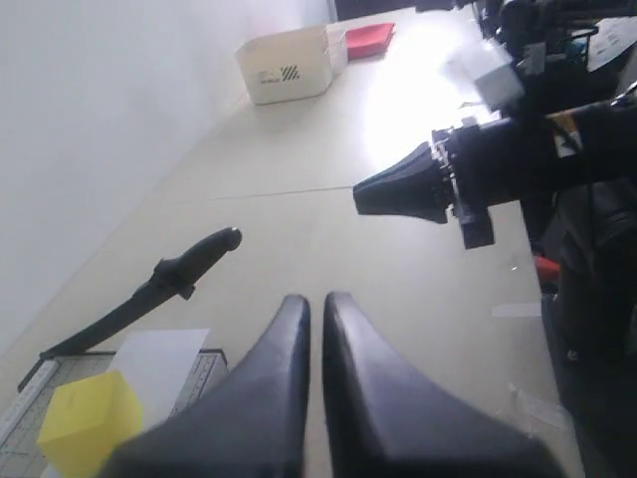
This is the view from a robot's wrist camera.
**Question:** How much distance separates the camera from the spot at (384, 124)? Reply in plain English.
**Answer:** The camera is separated from the spot at (384, 124) by 102 centimetres.

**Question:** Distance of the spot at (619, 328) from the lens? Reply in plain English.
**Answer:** The depth of the spot at (619, 328) is 40 centimetres.

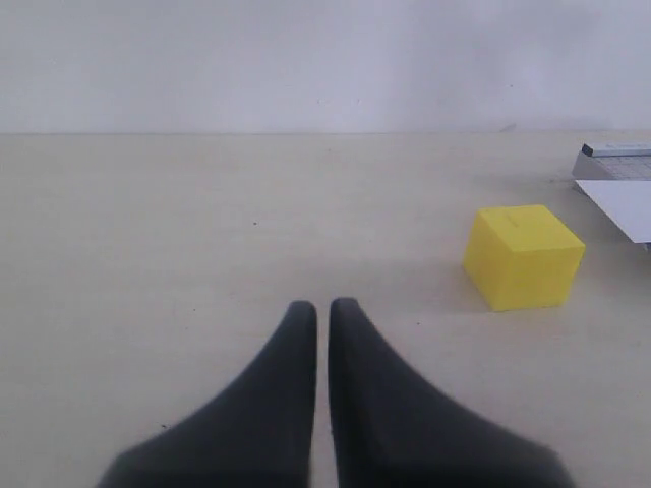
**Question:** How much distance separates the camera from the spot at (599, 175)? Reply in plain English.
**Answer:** The camera is separated from the spot at (599, 175) by 54 centimetres.

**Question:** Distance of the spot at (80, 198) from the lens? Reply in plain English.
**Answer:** The depth of the spot at (80, 198) is 51 centimetres.

